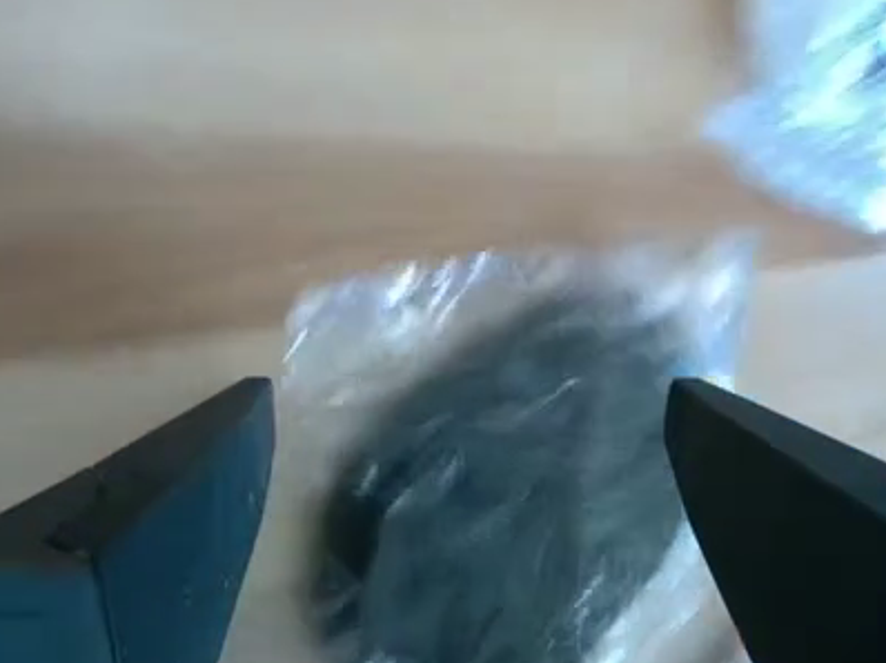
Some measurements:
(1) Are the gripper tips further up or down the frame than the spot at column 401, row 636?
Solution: up
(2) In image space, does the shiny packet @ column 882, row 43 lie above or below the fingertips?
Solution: above
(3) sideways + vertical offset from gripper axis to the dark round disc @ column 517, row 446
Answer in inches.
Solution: right by 0.4 / down by 0.9
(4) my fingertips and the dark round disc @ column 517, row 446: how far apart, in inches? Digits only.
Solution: 1.5
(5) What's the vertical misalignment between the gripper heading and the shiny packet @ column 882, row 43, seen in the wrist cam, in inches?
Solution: up by 2.0
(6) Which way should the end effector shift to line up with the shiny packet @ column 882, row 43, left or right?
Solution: right
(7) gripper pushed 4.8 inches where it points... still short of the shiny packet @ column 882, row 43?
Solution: no
